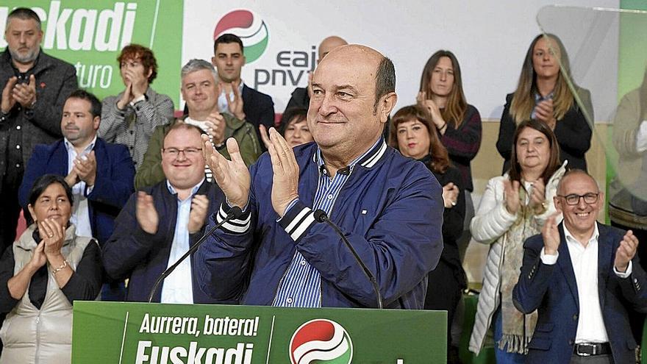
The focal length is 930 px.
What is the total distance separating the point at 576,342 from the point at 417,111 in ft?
5.44

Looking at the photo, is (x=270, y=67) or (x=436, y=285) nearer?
(x=436, y=285)

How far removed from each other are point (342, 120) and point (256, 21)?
4.37m

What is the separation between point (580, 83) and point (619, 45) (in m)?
0.45

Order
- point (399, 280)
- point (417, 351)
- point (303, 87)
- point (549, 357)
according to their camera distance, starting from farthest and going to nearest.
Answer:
point (303, 87)
point (549, 357)
point (399, 280)
point (417, 351)

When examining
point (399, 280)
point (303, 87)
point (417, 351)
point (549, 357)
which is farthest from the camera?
point (303, 87)

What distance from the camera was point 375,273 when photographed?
101 inches

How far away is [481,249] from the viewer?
675 centimetres

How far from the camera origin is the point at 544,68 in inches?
245

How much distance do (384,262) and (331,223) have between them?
0.20 metres

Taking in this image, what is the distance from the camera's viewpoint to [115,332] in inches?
87.0

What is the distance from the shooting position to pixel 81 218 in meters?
5.67

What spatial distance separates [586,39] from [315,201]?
1.73 meters

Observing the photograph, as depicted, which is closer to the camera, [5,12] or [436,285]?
[436,285]

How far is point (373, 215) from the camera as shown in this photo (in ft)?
9.06

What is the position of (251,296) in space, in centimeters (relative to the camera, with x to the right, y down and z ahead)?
(-21, 34, 276)

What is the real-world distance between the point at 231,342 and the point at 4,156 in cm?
431

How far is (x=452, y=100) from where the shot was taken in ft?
20.3

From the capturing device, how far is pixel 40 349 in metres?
5.06

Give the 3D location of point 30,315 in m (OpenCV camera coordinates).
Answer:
(-1.62, 0.74, 5.16)

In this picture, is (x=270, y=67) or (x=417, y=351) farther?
(x=270, y=67)

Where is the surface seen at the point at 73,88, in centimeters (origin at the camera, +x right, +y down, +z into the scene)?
(-169, -63, 631)

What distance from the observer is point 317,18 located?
23.0ft
